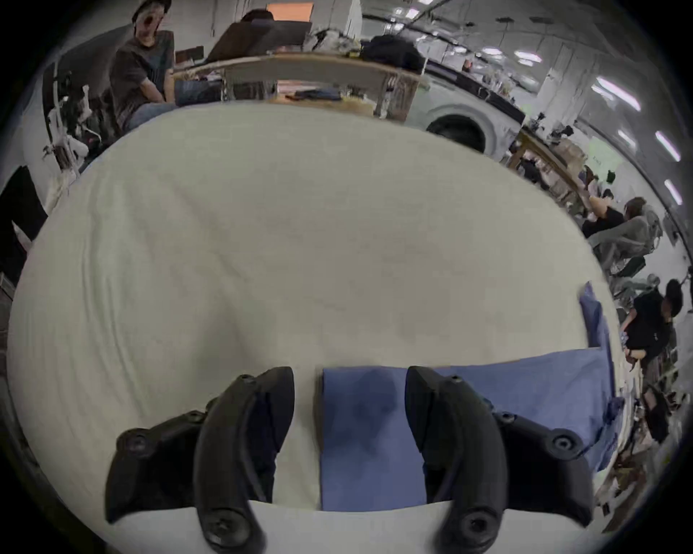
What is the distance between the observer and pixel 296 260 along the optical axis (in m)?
0.17

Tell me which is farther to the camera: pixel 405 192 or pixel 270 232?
pixel 405 192

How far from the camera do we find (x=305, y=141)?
1.001ft

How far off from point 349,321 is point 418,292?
7.0cm

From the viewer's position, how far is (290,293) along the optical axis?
6.07 inches

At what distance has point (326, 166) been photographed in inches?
10.43

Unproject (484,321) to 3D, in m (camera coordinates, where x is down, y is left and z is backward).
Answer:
(0.044, -0.139, -0.175)

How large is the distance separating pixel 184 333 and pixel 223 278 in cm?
5.5

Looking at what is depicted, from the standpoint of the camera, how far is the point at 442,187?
0.994 feet

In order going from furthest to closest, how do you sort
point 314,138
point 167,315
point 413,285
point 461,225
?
1. point 314,138
2. point 461,225
3. point 413,285
4. point 167,315

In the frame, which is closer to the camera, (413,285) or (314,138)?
(413,285)

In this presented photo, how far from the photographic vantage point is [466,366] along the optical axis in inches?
5.82

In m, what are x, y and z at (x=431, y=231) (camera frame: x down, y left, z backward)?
(-0.054, -0.100, -0.227)

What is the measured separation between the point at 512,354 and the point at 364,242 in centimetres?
19.8

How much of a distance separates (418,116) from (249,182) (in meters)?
0.89

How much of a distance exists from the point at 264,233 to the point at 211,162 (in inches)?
7.47

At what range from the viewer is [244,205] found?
19.5cm

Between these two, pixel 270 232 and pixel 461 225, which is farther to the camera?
pixel 461 225

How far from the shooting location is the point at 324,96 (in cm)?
100.2

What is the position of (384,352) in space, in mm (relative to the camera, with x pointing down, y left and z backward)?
(56, -28, -143)

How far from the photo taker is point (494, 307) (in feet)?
0.61

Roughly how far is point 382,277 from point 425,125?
37.58 inches

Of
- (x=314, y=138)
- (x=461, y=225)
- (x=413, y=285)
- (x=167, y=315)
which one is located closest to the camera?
(x=167, y=315)
